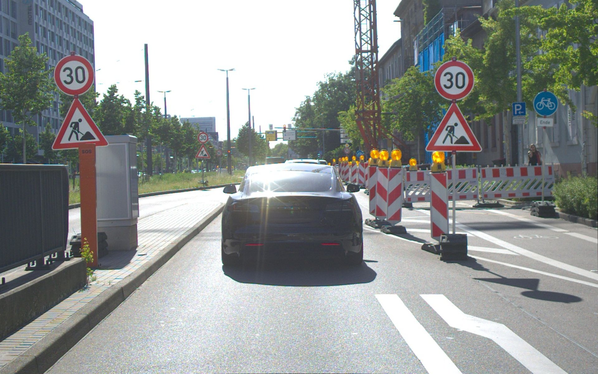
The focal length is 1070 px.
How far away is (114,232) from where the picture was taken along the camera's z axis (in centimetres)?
1615

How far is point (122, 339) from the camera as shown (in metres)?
9.14

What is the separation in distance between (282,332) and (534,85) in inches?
1095

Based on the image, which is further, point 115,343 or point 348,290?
point 348,290

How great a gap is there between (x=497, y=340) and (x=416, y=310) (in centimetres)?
172

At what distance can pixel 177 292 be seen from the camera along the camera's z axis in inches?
483

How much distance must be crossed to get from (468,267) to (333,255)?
2.31 meters

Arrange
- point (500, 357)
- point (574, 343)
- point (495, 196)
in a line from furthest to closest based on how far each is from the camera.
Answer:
1. point (495, 196)
2. point (574, 343)
3. point (500, 357)

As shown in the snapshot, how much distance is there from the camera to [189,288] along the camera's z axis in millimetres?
12497

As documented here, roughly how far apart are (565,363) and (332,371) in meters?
1.81

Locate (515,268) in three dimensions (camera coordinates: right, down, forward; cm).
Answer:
(315, 123, 1540)

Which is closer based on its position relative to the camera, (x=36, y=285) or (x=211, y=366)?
(x=211, y=366)

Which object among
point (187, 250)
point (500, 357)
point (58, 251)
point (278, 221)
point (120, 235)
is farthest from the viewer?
point (187, 250)

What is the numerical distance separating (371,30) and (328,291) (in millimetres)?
51403

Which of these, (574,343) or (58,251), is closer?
(574,343)

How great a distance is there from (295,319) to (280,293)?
6.28 feet

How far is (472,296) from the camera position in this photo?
1198 centimetres

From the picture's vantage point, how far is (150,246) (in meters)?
16.9

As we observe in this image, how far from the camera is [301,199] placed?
543 inches

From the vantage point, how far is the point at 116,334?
30.8ft

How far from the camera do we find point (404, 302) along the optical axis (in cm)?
1142

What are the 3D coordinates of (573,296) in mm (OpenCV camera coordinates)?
(3128, 1268, 12055)

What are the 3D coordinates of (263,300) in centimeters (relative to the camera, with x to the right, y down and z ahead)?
(-36, 126, 1158)
